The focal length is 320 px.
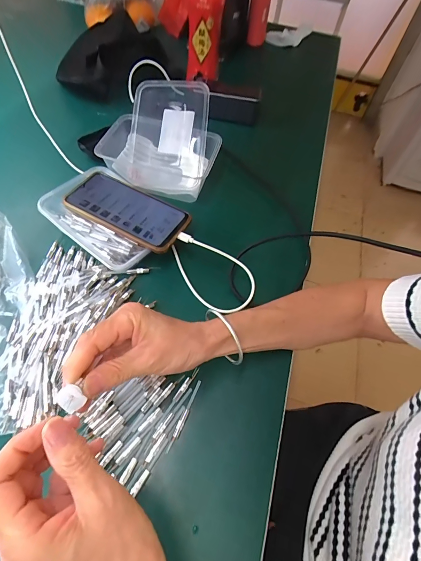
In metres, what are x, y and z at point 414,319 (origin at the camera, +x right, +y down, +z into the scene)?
(0.197, 0.038, 0.305)

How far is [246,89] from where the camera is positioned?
61.4cm

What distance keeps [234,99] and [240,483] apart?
63.5cm

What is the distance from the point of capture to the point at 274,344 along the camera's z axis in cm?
33.8

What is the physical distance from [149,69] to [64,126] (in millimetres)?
219

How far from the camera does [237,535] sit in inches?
11.05

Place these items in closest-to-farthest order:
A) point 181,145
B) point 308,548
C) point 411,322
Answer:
point 411,322, point 308,548, point 181,145

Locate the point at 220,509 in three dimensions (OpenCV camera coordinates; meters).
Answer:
(0.009, 0.211, 0.290)

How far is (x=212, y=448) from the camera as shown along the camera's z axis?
12.34 inches

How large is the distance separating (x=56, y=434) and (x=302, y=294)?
26.9 centimetres

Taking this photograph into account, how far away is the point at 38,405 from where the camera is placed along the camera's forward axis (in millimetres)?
314

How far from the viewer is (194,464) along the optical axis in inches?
12.04

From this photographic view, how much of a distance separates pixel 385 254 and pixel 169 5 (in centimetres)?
123.7

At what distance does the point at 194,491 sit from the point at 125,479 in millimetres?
65

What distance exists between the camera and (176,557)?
0.266 meters

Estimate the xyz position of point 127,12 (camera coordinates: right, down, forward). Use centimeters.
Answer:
(-21.0, -68.2, 80.3)

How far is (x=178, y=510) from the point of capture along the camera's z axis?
28.6cm

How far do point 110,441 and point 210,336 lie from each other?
0.469 ft

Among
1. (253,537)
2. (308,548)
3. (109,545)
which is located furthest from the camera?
(308,548)

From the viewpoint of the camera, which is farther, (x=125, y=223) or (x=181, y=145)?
(x=181, y=145)

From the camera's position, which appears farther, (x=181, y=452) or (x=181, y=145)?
(x=181, y=145)

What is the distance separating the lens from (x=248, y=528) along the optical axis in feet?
0.929
